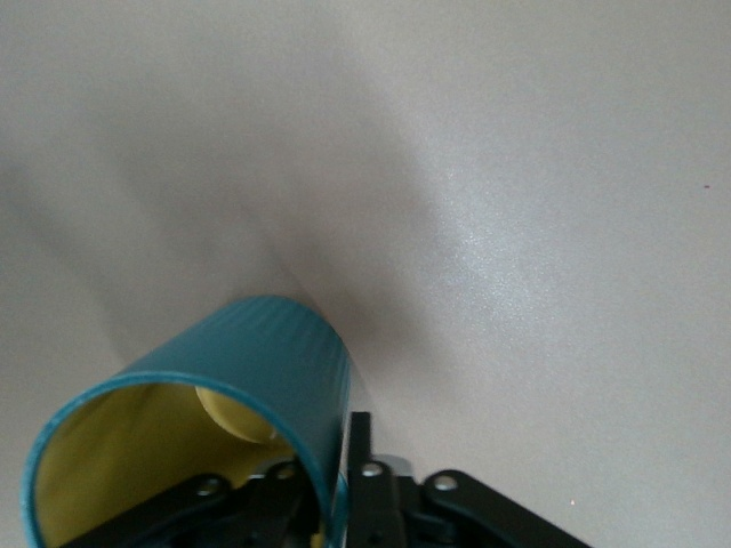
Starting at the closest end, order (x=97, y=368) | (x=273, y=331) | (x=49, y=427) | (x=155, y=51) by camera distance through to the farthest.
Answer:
(x=49, y=427) < (x=273, y=331) < (x=155, y=51) < (x=97, y=368)

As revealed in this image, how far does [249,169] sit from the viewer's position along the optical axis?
18.5 centimetres

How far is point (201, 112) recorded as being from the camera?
18.2 cm

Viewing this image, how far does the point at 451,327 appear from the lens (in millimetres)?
192

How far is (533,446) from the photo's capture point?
0.655ft

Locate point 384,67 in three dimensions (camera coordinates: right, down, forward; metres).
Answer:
(0.006, -0.083, 0.176)

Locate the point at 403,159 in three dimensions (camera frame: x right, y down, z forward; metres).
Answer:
(0.015, -0.048, 0.181)

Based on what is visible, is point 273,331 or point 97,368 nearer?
point 273,331

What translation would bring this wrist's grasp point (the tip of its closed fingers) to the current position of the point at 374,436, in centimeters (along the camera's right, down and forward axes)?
(1.3, 1.4, 3.9)

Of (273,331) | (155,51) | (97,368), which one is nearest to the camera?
(273,331)

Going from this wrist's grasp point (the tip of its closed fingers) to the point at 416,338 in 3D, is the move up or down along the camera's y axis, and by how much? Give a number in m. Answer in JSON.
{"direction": "up", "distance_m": 0.032}

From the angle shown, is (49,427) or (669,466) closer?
(49,427)

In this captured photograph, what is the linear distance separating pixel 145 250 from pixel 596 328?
199 mm

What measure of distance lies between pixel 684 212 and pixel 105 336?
25.6cm

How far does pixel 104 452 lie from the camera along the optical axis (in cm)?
14.1

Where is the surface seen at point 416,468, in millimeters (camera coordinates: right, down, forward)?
(22, 90, 204)

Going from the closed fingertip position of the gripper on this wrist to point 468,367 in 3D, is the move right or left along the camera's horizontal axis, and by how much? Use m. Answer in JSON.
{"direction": "right", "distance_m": 0.055}

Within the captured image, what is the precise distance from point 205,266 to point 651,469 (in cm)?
22.0

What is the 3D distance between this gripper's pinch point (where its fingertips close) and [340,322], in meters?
0.050

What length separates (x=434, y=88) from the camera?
176 mm

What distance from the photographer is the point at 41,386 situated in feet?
0.677

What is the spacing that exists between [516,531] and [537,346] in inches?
4.36

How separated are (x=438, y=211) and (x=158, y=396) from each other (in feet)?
0.445

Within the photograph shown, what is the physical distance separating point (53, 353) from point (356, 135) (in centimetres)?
17.1

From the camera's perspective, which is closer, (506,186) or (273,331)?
(273,331)

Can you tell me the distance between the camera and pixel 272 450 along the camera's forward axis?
195 millimetres

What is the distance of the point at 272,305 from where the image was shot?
179 mm
